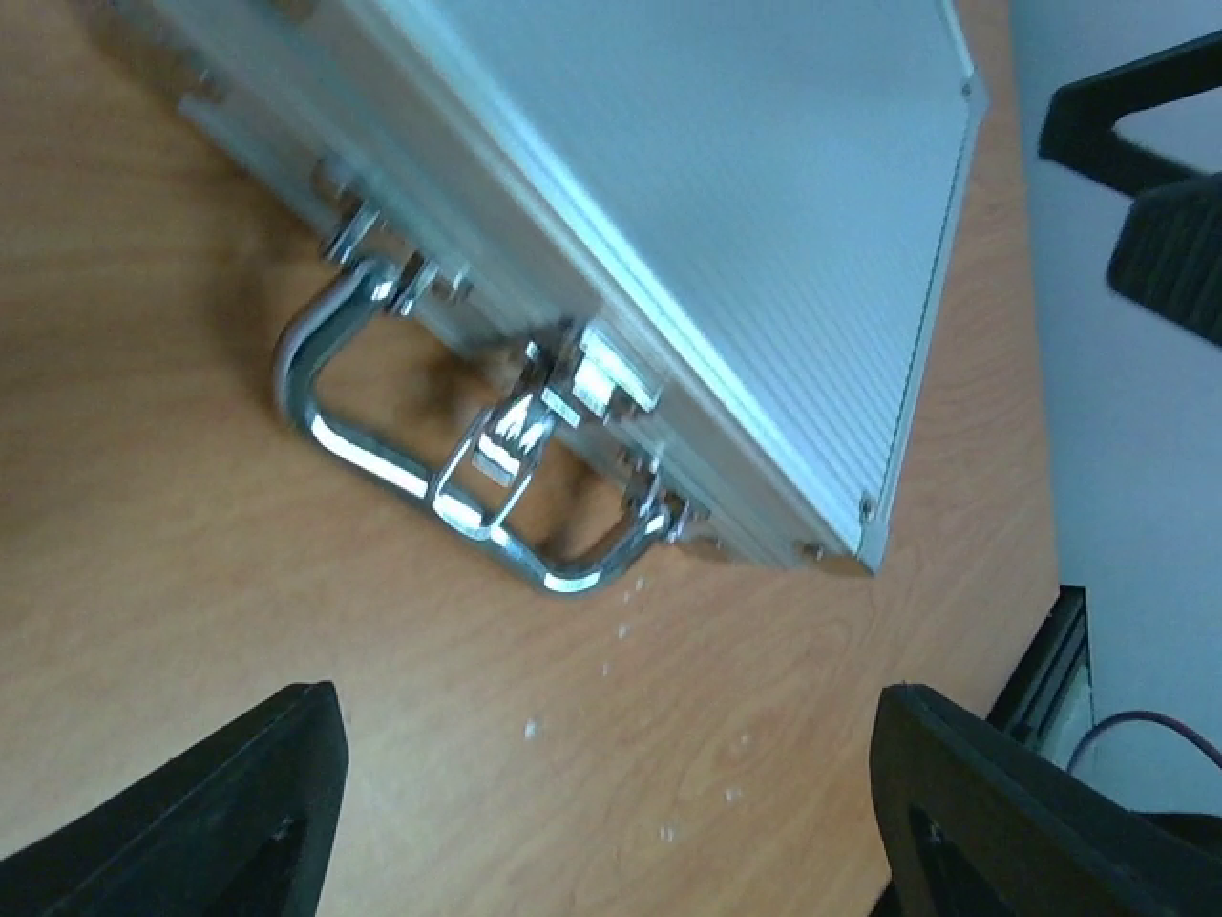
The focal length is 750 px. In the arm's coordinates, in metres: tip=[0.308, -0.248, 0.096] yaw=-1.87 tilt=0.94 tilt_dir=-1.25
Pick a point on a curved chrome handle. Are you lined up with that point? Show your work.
Curved chrome handle: at (367, 287)
Spot straight below the gripper: (301, 646)
Gap right in the picture ~ -0.001 m
Gap up in the picture ~ 0.069 m
Picture right, in the arm's axes = (cos(yaw), sin(yaw)) = (cos(-1.87), sin(-1.87)) = (-0.295, -0.956)
Picture up, in the arm's axes = (-sin(yaw), cos(yaw)) = (0.956, -0.295)
Move = gap right * picture right + gap up * picture up = -0.001 * (-0.295, -0.956) + 0.069 * (0.956, -0.295) = (0.066, -0.019) m
Target = tip + move = (0.308, -0.248) + (0.066, -0.019) = (0.374, -0.267) m
Length of the move = sqrt(0.066**2 + (-0.019)**2) = 0.069 m
Lined up (within 0.02 m)? 0.069 >= 0.02, so no
